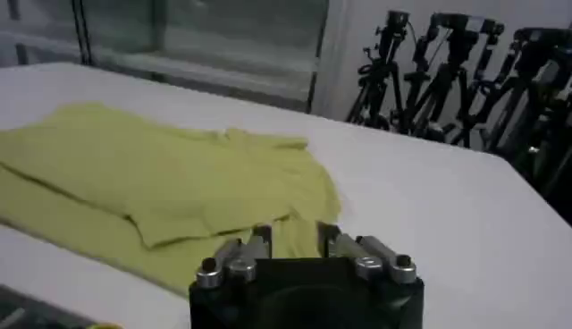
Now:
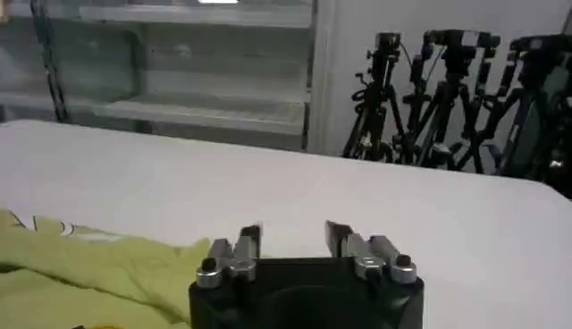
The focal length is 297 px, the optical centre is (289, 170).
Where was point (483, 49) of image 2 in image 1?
[486, 36]
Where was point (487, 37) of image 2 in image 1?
[492, 24]
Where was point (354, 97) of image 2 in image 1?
[360, 71]
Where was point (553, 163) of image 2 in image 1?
[531, 149]
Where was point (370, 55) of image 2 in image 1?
[379, 32]
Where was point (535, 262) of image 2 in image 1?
[466, 205]
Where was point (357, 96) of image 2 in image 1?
[363, 70]
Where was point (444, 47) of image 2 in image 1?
[450, 30]
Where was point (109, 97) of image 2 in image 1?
[129, 50]
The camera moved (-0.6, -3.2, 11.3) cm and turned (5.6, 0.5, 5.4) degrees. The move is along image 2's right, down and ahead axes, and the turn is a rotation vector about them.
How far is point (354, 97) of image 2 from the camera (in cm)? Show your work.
Match in image 1: (360, 71)
Lens distortion: small
Corrected for the turn = (360, 71) rotated by (-5.6, -0.5, -5.4) degrees = (347, 97)
Shift in x = 347 - 354 = -7 px, too small to triangulate
Estimated depth ≈ 128.0 cm
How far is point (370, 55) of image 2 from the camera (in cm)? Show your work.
Match in image 1: (379, 32)
Lens distortion: small
Corrected for the turn = (379, 32) rotated by (-5.6, -0.5, -5.4) degrees = (361, 59)
Shift in x = 361 - 370 = -9 px, too small to triangulate
Estimated depth ≈ 112.5 cm
